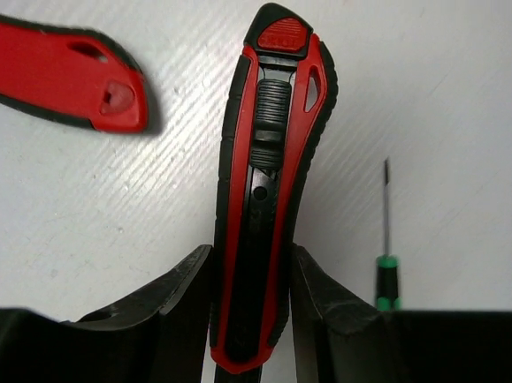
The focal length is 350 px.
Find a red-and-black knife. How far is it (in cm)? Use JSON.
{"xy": [67, 75], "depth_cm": 13.5}
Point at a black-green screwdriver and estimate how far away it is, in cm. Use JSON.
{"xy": [387, 296], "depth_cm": 17.4}
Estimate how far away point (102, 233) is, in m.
0.169
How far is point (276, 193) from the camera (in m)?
0.132
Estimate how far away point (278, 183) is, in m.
0.131
